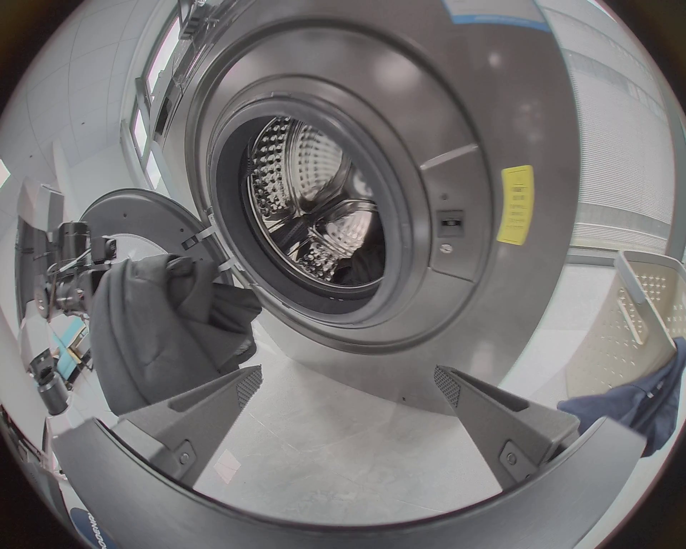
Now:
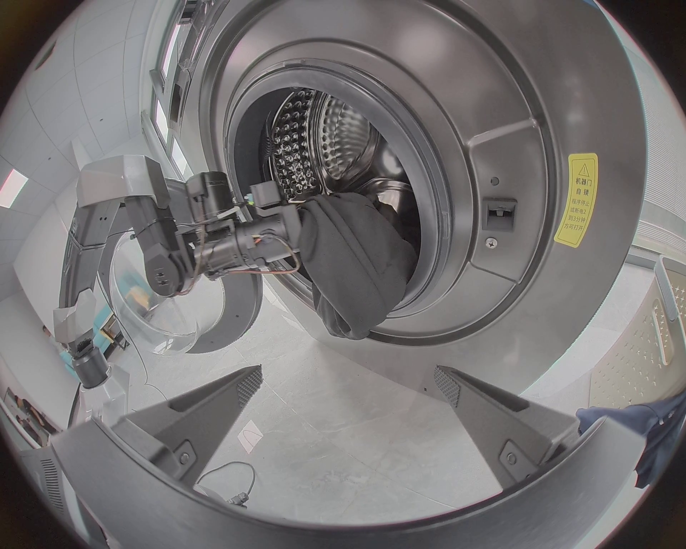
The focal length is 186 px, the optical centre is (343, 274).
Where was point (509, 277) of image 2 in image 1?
[465, 278]
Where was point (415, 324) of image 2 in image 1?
[387, 331]
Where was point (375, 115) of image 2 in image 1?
[347, 145]
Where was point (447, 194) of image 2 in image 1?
[406, 209]
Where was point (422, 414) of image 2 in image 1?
[403, 424]
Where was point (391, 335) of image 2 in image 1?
[366, 346]
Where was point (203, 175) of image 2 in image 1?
moved
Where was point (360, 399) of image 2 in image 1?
[340, 415]
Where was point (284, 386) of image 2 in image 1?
[260, 409]
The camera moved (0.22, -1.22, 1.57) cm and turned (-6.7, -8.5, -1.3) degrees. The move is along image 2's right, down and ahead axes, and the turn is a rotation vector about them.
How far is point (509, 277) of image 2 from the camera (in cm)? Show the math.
Same point in image 1: (465, 278)
Lens distortion: too large to triangulate
Depth by eye ≈ 10.8 cm
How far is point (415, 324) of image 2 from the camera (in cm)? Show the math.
Same point in image 1: (387, 331)
Lens distortion: small
Without the rotation = (387, 331) rotated by (6.7, 8.5, 1.3) degrees = (415, 311)
Shift in y = 311 − 324 = -13 px
Pixels from centre = 311 − 274 = 37 px
Depth = (focal length × move down − pixels from centre × move ahead) / shift = (186 × (-1.22) − 37 × 1.57) / (-13) = (-226.92 − 58.09) / (-13) = -285.01 / (-13) = 21.9 cm
